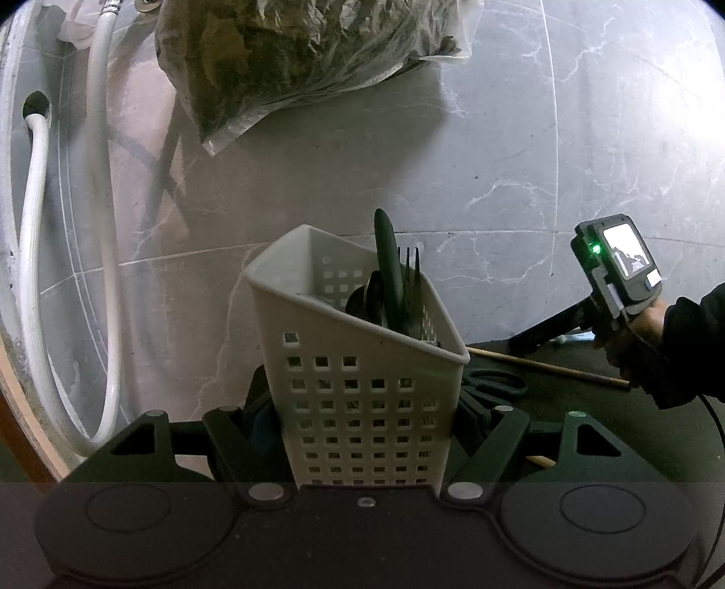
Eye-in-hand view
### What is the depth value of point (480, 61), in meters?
0.283 meters.

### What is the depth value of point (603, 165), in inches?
13.4 inches.

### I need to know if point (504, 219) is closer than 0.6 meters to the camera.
Yes.

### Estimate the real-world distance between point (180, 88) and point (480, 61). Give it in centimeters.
30.6 centimeters.

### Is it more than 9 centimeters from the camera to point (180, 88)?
Yes.

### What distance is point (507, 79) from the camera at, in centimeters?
29.4 centimeters.

